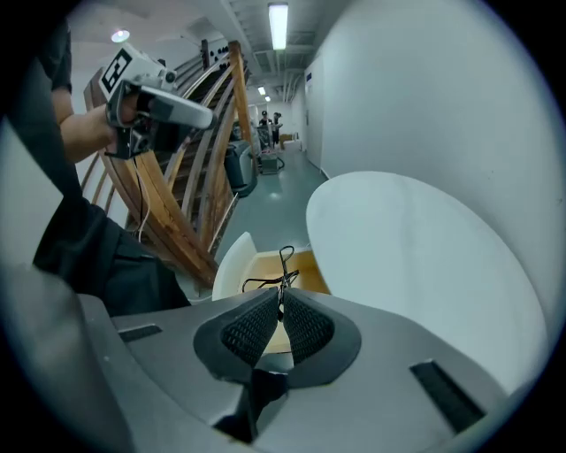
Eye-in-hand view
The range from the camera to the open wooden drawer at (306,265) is 381 millimetres.
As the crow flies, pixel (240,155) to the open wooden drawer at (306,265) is 1641 millimetres.
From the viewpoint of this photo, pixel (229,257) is 258 millimetres away.
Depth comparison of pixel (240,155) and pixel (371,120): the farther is pixel (240,155).
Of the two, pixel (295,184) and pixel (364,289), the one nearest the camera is pixel (364,289).
